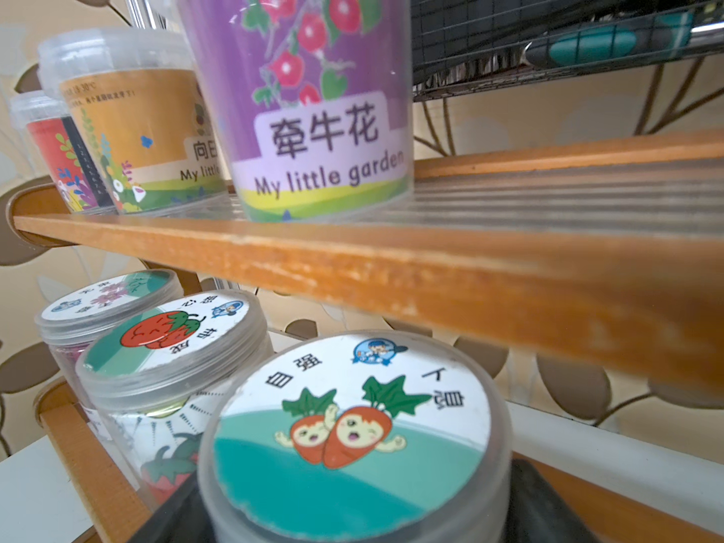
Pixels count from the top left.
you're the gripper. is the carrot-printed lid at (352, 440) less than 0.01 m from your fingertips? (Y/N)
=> N.
